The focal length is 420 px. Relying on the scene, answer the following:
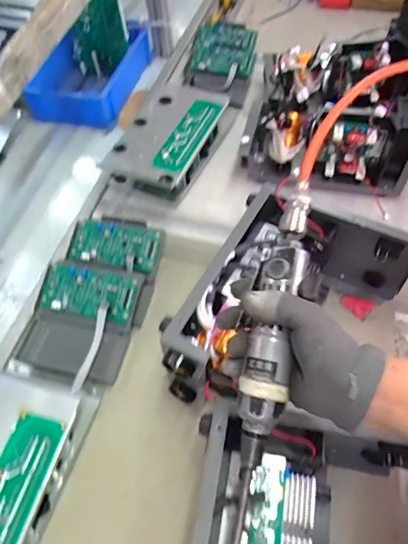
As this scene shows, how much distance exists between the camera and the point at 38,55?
52.9cm

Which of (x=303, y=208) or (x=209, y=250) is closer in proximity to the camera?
(x=303, y=208)

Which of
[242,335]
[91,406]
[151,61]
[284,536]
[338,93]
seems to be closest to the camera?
[242,335]

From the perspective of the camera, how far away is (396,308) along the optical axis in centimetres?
63.1

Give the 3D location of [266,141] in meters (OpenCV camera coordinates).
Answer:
(0.113, -0.238, 0.760)

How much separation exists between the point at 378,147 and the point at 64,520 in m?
0.711

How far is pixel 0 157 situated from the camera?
2.742 feet

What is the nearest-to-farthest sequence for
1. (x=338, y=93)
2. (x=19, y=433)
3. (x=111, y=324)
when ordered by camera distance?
(x=19, y=433)
(x=111, y=324)
(x=338, y=93)

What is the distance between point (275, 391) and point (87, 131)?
733mm

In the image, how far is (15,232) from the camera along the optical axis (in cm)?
77.0

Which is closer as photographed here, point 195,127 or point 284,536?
point 284,536

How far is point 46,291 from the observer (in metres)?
0.629

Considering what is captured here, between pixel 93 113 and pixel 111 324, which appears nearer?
pixel 111 324

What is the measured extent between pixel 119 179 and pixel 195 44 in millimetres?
455

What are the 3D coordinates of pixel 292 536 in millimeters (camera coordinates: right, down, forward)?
(92, 274, 433)

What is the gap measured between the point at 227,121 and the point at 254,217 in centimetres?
45.1

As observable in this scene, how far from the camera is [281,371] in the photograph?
1.086 feet

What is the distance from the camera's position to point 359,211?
28.83 inches

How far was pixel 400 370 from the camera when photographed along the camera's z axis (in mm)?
308

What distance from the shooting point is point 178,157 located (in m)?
0.742

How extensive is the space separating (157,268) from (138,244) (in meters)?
0.054

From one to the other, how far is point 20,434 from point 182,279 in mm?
306

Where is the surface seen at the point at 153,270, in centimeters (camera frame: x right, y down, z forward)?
(-8.2, -0.2, 67.6)
